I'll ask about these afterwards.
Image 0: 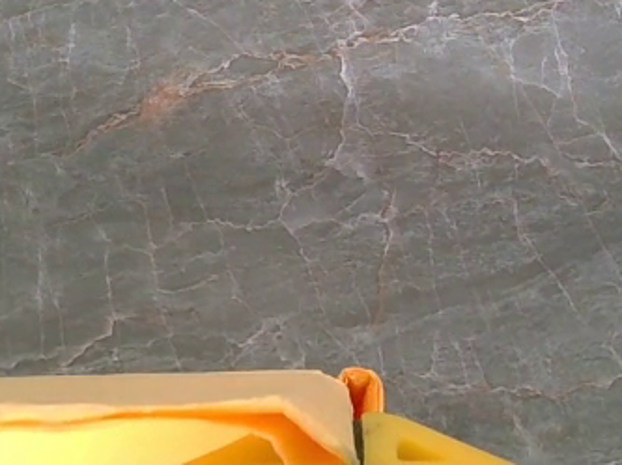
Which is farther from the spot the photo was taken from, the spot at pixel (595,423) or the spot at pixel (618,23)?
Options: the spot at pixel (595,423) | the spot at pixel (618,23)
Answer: the spot at pixel (618,23)
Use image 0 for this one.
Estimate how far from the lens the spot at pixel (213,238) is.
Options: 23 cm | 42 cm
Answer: 23 cm
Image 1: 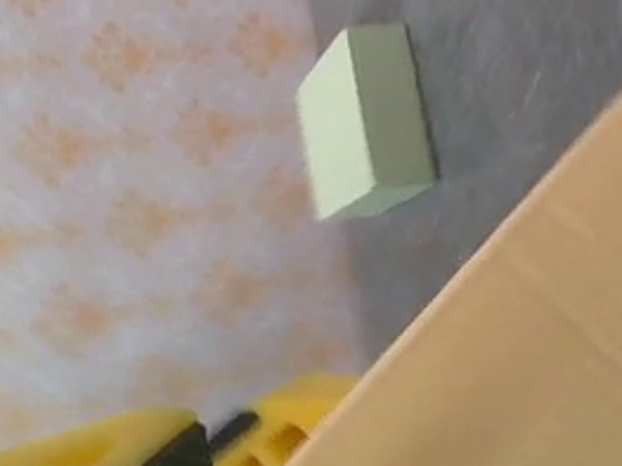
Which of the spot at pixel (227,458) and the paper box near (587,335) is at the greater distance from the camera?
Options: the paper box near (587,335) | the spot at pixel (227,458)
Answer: the spot at pixel (227,458)
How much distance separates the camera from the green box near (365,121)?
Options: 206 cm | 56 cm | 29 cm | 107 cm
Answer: 56 cm
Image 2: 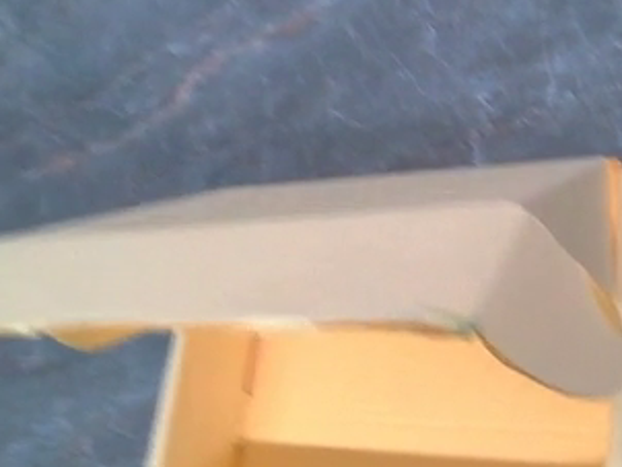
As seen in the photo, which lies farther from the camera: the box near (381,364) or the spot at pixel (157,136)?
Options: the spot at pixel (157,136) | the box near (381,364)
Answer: the spot at pixel (157,136)
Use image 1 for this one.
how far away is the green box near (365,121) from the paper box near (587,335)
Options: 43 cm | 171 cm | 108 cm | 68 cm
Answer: 43 cm
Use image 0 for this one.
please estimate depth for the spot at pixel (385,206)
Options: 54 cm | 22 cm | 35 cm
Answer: 22 cm
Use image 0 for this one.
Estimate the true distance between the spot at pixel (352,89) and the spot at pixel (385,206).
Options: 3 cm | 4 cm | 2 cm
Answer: 4 cm
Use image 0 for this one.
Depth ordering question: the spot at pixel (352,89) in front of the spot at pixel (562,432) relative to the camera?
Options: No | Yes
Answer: No
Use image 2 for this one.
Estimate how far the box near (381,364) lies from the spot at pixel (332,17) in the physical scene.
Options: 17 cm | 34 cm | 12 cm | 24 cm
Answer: 17 cm
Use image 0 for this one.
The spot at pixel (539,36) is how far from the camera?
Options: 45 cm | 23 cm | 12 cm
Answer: 23 cm
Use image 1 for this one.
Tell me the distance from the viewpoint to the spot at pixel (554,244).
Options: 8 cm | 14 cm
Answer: 14 cm
